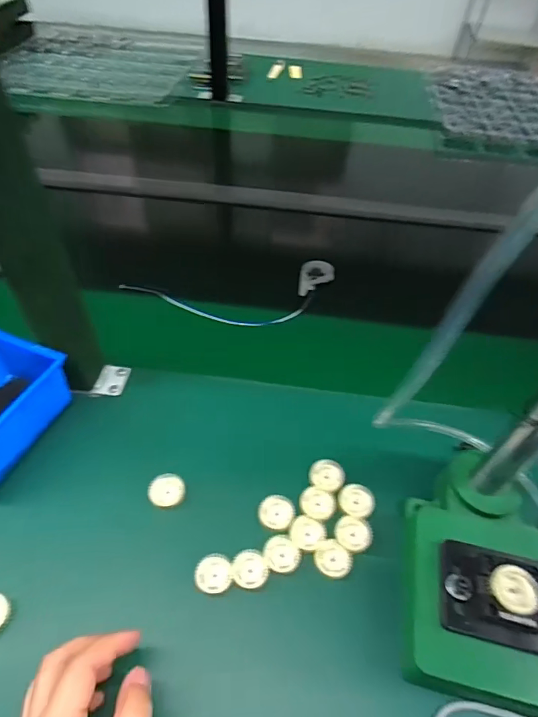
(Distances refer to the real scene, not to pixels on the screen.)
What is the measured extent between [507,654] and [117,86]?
51.43 inches

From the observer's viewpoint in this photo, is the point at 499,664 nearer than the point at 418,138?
Yes

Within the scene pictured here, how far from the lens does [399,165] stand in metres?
1.280

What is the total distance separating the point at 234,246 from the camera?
129.5cm

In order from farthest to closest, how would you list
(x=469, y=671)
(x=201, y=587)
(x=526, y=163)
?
(x=526, y=163) > (x=201, y=587) > (x=469, y=671)

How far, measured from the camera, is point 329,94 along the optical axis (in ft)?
3.882

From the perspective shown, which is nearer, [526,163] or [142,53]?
[526,163]

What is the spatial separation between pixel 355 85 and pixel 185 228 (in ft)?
1.940

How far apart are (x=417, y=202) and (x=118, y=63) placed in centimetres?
89.8

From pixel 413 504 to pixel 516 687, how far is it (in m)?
0.153

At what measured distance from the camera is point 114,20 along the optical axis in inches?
54.94

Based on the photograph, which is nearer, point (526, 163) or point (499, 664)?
point (499, 664)

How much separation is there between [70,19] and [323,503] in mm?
1610

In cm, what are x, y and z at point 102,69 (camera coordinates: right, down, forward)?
(-43.3, -75.1, 116.5)

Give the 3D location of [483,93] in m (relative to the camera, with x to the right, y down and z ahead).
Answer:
(0.570, -0.703, 1.190)

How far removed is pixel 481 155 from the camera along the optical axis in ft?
3.557

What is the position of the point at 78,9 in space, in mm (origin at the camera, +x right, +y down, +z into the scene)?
(-567, -1041, 1338)

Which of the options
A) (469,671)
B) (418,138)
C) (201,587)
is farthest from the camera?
(418,138)

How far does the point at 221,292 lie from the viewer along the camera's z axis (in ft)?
4.351

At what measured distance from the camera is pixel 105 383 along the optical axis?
0.517m

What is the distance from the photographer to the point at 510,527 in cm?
38.5

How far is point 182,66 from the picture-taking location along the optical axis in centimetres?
119.3

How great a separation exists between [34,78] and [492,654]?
1.373 m
